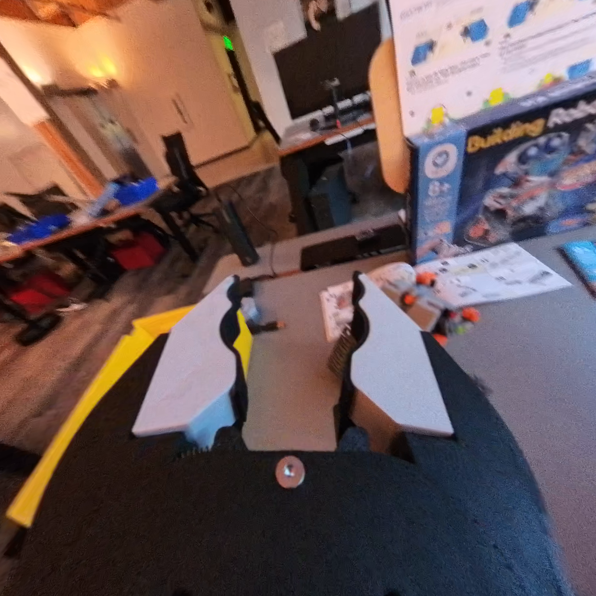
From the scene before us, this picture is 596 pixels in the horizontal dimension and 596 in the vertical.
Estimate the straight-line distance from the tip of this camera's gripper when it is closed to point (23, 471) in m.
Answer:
1.842

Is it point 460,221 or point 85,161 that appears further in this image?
point 85,161

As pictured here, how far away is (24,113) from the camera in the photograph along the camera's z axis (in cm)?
232.4

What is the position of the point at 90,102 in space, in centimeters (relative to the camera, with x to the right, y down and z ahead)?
(-413.1, -389.6, 497.8)

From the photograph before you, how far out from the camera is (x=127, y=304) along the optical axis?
2.313 metres

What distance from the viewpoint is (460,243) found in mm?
456

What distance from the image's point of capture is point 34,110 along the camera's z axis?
90.86 inches

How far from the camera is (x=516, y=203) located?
1.309 ft

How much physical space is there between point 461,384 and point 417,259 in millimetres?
462

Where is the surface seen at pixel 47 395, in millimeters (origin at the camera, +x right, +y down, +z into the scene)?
(-1713, 663, 1709)

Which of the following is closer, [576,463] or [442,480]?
[442,480]

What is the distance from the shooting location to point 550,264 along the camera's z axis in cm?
40.4

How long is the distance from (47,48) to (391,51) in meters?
7.284

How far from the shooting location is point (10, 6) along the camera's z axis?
403.7 cm

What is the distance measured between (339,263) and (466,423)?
1.769 ft

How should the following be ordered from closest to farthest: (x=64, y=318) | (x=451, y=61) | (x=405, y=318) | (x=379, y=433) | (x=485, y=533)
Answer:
1. (x=485, y=533)
2. (x=379, y=433)
3. (x=405, y=318)
4. (x=451, y=61)
5. (x=64, y=318)

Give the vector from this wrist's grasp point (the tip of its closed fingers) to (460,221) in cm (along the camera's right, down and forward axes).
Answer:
(27.6, -11.6, 27.1)

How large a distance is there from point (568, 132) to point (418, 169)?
18.5 cm

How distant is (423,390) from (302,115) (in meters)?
1.804

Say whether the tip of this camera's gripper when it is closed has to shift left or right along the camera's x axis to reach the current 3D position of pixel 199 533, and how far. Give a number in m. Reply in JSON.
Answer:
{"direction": "left", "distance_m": 0.016}

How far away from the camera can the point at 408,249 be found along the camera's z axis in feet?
1.608

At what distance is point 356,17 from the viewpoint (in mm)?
1194

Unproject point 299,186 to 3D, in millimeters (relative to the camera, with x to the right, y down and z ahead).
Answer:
(7, -750, 1681)

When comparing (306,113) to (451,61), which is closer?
(451,61)

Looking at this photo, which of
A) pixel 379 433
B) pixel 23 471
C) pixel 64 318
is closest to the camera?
pixel 379 433

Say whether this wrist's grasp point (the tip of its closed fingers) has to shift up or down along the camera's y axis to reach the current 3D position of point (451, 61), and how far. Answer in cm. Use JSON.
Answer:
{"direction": "up", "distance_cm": 35.1}

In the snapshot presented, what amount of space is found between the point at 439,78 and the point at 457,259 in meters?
0.296
